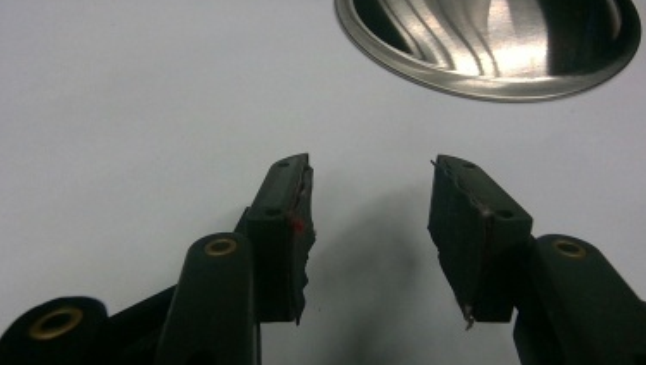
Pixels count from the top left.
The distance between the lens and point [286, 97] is 15.5 cm.
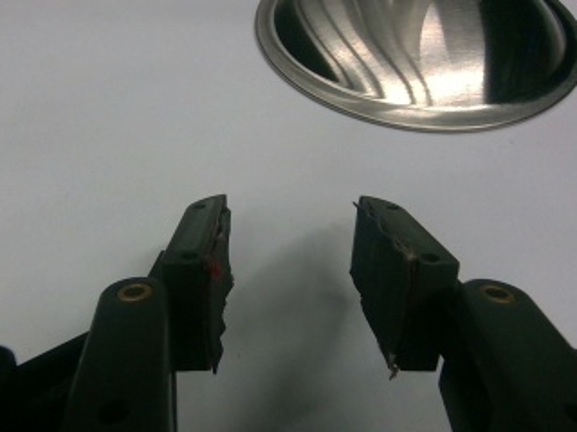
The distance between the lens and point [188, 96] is 16.2 cm.
